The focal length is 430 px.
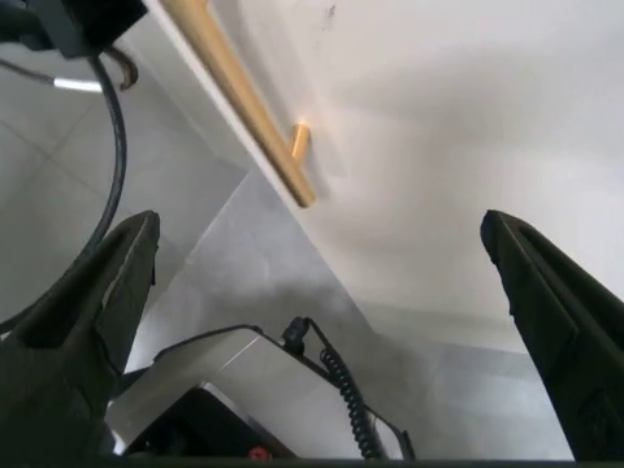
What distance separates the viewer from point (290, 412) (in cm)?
59.7

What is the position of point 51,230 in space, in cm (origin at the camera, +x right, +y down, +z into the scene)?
(-41.2, -0.5, 65.3)

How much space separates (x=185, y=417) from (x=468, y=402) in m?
0.432

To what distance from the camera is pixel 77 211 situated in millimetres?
666

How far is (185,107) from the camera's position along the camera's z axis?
71.9cm

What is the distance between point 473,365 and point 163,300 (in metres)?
0.671

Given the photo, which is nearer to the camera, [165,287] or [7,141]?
[7,141]

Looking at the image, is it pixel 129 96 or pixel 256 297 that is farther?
pixel 256 297

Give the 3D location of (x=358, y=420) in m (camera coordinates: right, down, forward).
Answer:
(0.063, 0.255, 0.583)

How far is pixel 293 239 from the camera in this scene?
88.2 centimetres

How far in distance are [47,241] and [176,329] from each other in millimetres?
369

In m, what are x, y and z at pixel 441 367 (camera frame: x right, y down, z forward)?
(0.207, 0.214, 0.692)

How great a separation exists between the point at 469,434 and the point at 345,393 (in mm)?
211

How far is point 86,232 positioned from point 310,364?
43.3 cm

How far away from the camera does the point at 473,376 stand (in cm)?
66.8

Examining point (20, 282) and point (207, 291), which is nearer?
point (20, 282)

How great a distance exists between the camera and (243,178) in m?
0.922

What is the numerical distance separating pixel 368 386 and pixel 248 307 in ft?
0.967

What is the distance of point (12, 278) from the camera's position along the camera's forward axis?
0.648m

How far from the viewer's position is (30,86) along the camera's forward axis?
52.7cm

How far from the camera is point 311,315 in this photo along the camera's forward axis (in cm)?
81.9
